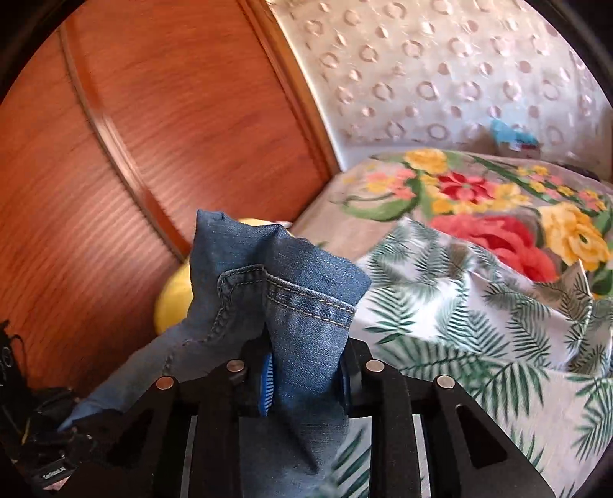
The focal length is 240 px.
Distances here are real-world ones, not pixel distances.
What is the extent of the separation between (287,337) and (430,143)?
1.658m

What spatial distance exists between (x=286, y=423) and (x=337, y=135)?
6.158 ft

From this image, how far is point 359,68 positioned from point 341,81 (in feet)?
0.550

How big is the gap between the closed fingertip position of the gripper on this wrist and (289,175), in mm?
722

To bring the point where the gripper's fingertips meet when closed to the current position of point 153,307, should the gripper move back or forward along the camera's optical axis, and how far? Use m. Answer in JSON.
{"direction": "forward", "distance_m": 0.363}

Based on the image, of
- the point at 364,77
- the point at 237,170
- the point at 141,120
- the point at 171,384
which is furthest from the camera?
the point at 364,77

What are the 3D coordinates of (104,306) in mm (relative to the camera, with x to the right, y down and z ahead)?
(-453, 104, 392)

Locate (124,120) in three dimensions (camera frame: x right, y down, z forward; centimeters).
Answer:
(-40.1, -31.3, 34.5)

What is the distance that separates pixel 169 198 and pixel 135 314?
11.48 inches

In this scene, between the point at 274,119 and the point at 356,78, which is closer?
the point at 274,119

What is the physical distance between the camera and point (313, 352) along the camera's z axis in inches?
3.23

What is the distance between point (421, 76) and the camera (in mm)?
963

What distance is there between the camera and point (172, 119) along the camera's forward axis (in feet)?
1.437

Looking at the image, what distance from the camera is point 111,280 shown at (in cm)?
40.3

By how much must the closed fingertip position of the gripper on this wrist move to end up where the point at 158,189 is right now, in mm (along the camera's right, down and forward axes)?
(-338, -202, 330)

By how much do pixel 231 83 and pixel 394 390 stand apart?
76.9cm

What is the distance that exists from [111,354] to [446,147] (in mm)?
1877

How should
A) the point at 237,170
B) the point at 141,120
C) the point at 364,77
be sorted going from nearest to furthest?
the point at 141,120, the point at 237,170, the point at 364,77

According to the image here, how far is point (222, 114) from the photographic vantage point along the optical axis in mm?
541

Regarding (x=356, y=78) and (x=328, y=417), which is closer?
(x=328, y=417)

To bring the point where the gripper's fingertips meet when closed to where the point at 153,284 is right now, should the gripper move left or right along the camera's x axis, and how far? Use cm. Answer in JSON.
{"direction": "left", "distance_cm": 36.5}

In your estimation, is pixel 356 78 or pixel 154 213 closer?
pixel 154 213

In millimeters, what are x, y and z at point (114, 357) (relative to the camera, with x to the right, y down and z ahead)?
(-463, 235, 405)

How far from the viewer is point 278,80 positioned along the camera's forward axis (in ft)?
2.133

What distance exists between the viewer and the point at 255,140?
2.109ft

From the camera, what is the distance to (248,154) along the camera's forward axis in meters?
0.634

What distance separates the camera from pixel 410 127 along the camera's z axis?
1.270 m
